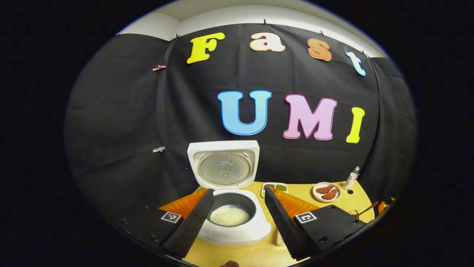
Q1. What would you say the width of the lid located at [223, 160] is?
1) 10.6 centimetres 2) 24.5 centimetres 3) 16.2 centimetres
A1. 2

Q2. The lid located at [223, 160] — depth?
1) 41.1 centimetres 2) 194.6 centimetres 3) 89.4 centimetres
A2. 1

